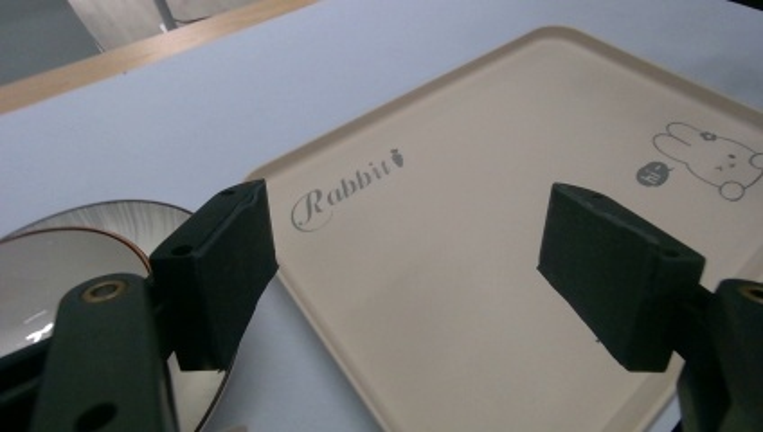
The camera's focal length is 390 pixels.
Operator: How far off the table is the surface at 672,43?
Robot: Its height is 0.0 inches.
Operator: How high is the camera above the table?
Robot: The camera is at 8.6 inches.
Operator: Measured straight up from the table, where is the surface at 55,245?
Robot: It's 2.8 inches up.
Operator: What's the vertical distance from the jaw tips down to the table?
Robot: The drop is 5.3 inches.
